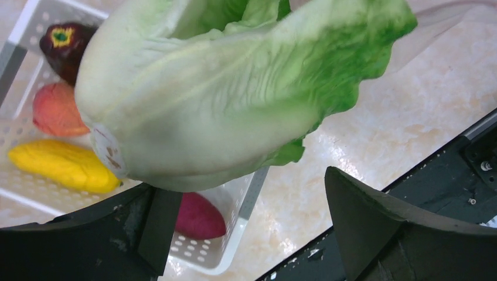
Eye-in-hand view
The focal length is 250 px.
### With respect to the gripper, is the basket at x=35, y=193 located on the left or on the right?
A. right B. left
B

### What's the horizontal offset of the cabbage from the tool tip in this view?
Left: 1.2 centimeters.

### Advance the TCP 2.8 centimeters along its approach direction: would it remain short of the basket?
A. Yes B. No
A

